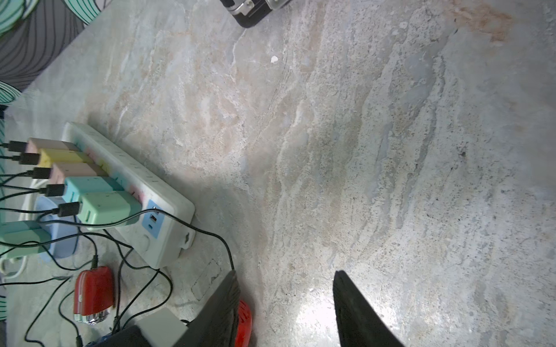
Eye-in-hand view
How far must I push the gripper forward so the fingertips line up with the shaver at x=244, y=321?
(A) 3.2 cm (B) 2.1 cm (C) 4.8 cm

C

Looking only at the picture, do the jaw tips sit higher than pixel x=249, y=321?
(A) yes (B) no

A

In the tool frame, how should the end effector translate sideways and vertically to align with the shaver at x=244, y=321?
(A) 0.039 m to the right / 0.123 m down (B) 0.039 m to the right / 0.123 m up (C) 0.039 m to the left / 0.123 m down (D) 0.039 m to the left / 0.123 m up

C

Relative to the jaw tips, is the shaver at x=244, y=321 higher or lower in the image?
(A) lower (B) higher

A

